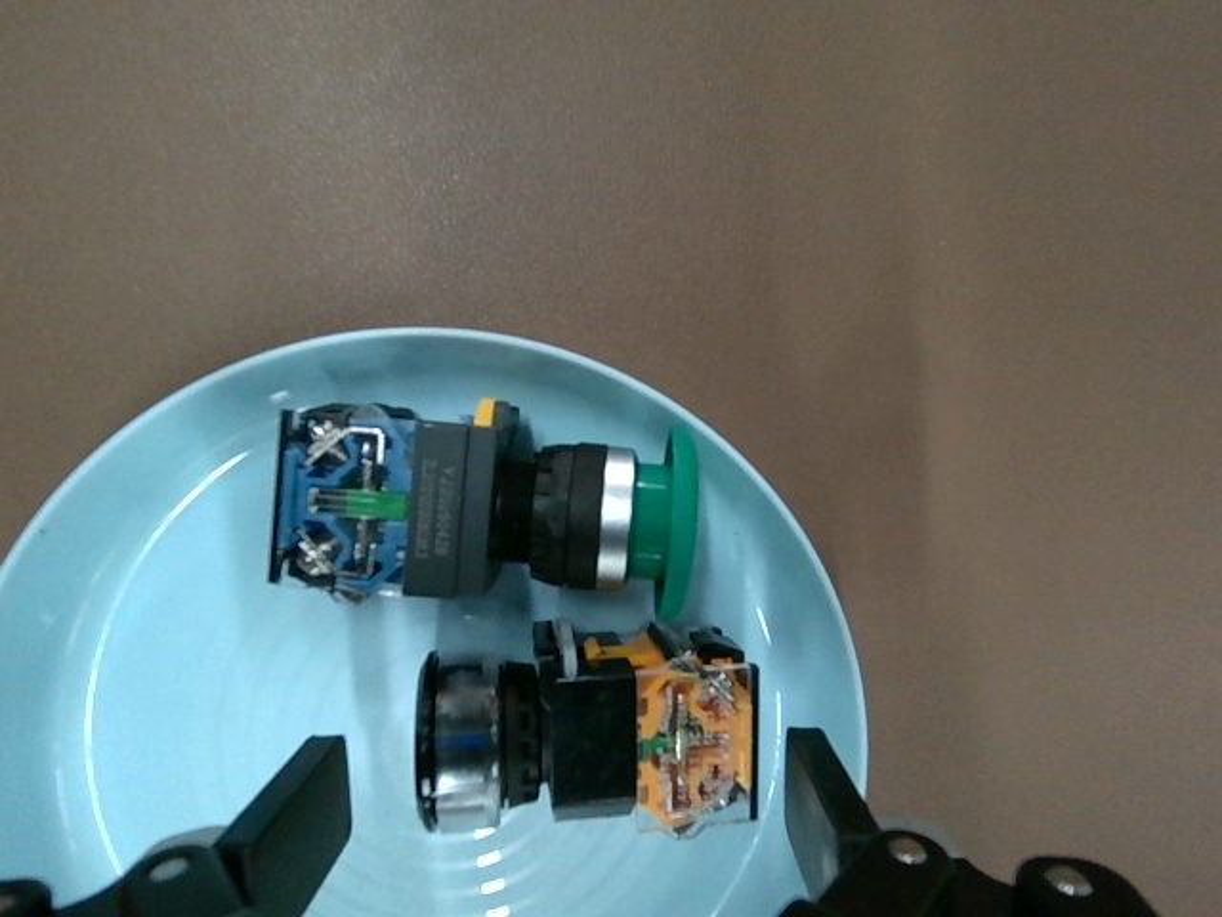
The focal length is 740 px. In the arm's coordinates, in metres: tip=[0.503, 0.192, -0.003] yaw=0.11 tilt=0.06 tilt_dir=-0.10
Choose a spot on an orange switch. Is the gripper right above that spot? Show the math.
Orange switch: at (602, 747)
Going straight down, the gripper lands at: (570, 746)
Gap right in the image ≈ 0.006 m
Gap up in the image ≈ 0.010 m
Image right, in the arm's axes = (cos(yaw), sin(yaw)) = (cos(0.11), sin(0.11)) = (0.994, 0.110)
Image up, in the arm's axes = (-sin(yaw), cos(yaw)) = (-0.110, 0.994)
Move = gap right * image right + gap up * image up = 0.006 * (0.994, 0.110) + 0.010 * (-0.110, 0.994) = (0.005, 0.011) m
Goal = tip + move = (0.503, 0.192) + (0.005, 0.011) = (0.508, 0.203) m
Distance to move = sqrt(0.005^2 + 0.011^2) = 0.012 m
Lined up (within 0.02 m)? 0.012 < 0.02, so yes
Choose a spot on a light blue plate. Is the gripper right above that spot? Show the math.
Light blue plate: at (115, 652)
Going straight down, the gripper lands at: (570, 746)
Gap right in the image ≈ -0.099 m
Gap up in the image ≈ 0.024 m
Image right, in the arm's axes = (cos(yaw), sin(yaw)) = (cos(0.11), sin(0.11)) = (0.994, 0.110)
Image up, in the arm's axes = (-sin(yaw), cos(yaw)) = (-0.110, 0.994)
Move = gap right * image right + gap up * image up = -0.099 * (0.994, 0.110) + 0.024 * (-0.110, 0.994) = (-0.101, 0.013) m
Goal = tip + move = (0.503, 0.192) + (-0.101, 0.013) = (0.402, 0.205) m
Distance to move = sqrt((-0.101)^2 + 0.013^2) = 0.102 m
Lined up (within 0.02 m)? 0.102 >= 0.02, so no
